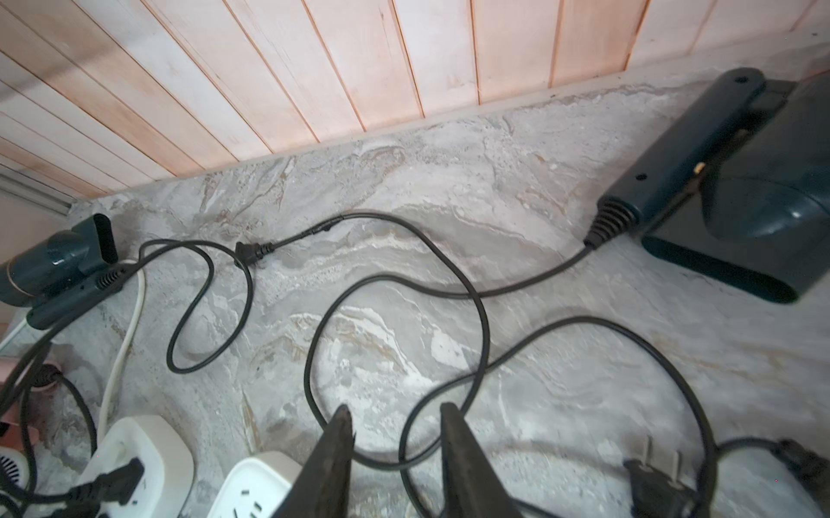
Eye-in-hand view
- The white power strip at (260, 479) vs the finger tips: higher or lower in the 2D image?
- lower
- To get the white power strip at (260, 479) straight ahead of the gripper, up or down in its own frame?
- down
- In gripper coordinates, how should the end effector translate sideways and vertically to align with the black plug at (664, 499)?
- 134 millimeters to the right and 81 millimeters down
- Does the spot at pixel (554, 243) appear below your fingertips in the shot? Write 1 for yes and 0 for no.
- 0
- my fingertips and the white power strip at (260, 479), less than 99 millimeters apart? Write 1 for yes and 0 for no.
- 0
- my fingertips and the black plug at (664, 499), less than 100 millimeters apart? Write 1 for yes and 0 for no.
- 0
